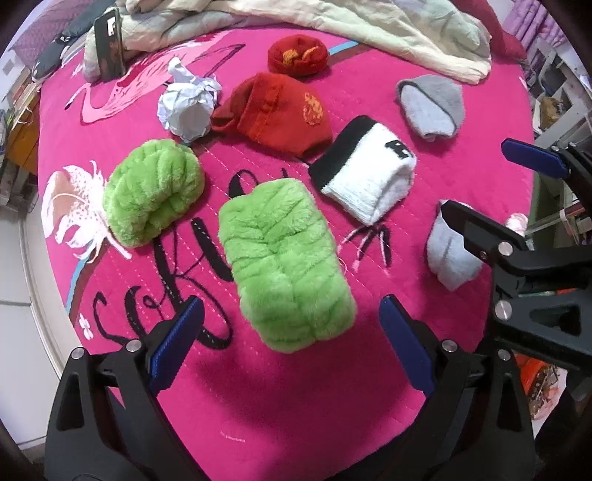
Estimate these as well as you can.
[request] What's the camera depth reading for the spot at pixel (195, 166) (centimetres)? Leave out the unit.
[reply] 15.0
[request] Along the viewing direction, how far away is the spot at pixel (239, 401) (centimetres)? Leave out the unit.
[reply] 13.7
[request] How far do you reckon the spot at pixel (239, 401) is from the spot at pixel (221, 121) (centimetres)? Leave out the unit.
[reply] 22.3
